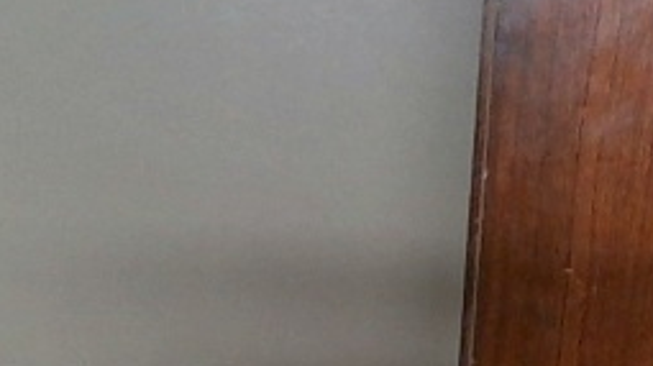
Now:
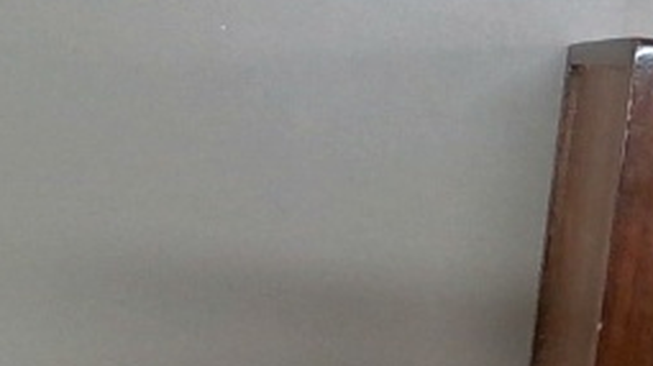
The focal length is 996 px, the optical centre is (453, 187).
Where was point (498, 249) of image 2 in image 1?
[430, 137]
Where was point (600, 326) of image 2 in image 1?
[485, 174]
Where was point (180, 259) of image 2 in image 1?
[121, 161]
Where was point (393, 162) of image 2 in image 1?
[322, 55]
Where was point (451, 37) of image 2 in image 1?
out of view
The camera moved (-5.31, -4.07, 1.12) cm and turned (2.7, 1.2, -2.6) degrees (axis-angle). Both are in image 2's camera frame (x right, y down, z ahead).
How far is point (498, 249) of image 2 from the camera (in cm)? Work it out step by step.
Same point in image 1: (430, 137)
Lens distortion: small
With the camera's turn undone = (430, 137) rotated by (-2.7, -1.2, 2.6) degrees = (410, 182)
Shift in x = 410 − 498 = -88 px
Pixels from centre = 410 − 453 = -43 px
Depth = (focal length × move right − pixels from centre × move ahead) ÷ shift = (996 × (-5.31) − (-43) × 1.12) ÷ (-88) = (-5288.76 − (-48.16)) ÷ (-88) = -5240.6 ÷ (-88) = 59.6 cm
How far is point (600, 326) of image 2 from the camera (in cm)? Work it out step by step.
Same point in image 1: (485, 174)
Lens distortion: small
With the camera's turn undone = (485, 174) rotated by (-2.7, -1.2, 2.6) degrees = (464, 222)
Shift in x = 464 − 600 = -136 px
Pixels from centre = 464 − 453 = 11 px
Depth = (focal length × move right − pixels from centre × move ahead) ÷ shift = (996 × (-5.31) − 11 × 1.12) ÷ (-136) = (-5288.76 − 12.32) ÷ (-136) = -5301.08 ÷ (-136) = 39.0 cm
